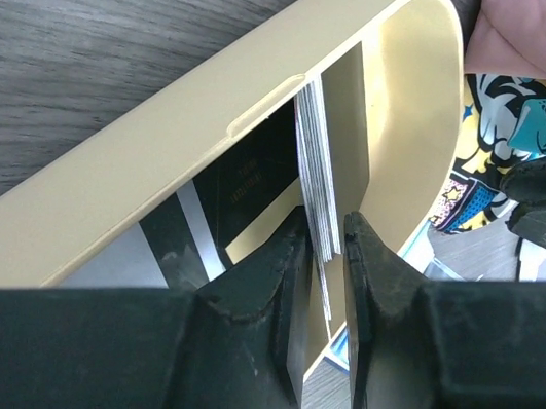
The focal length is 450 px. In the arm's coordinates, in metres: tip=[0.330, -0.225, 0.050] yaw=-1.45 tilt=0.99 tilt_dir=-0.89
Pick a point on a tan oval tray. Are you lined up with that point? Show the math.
Tan oval tray: pixel (373, 17)
Where the gripper would land if lowered straight down: (273, 197)
Offset right in the picture ~ 0.008 m
Offset up in the picture ~ 0.065 m
Picture right, in the arm's axes = (cos(yaw), sin(yaw)) = (cos(-1.45), sin(-1.45)) = (0.121, -0.993)
Picture up, in the arm's axes = (-sin(yaw), cos(yaw)) = (0.993, 0.121)
Move = offset right * picture right + offset up * picture up = 0.008 * (0.121, -0.993) + 0.065 * (0.993, 0.121) = (0.066, 0.000) m
Goal = tip + move = (0.330, -0.225) + (0.066, 0.000) = (0.396, -0.225) m
Length of the move = sqrt(0.066**2 + 0.000**2) = 0.066 m
Lined up (within 0.02 m)? 0.066 >= 0.02, so no
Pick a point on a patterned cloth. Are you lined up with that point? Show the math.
Patterned cloth: pixel (531, 120)
Where the gripper would land if lowered straight down: (273, 197)
Offset right in the picture ~ 0.178 m
Offset up in the picture ~ -0.009 m (as if seen from straight overhead; perspective puts the point's pixel above the landing spot)
Picture right, in the arm's axes = (cos(yaw), sin(yaw)) = (cos(-1.45), sin(-1.45)) = (0.121, -0.993)
Picture up, in the arm's axes = (-sin(yaw), cos(yaw)) = (0.993, 0.121)
Move = offset right * picture right + offset up * picture up = 0.178 * (0.121, -0.993) + (-0.009) * (0.993, 0.121) = (0.013, -0.178) m
Goal = tip + move = (0.330, -0.225) + (0.013, -0.178) = (0.343, -0.403) m
Length of the move = sqrt(0.013**2 + (-0.178)**2) = 0.178 m
Lined up (within 0.02 m)? 0.178 >= 0.02, so no
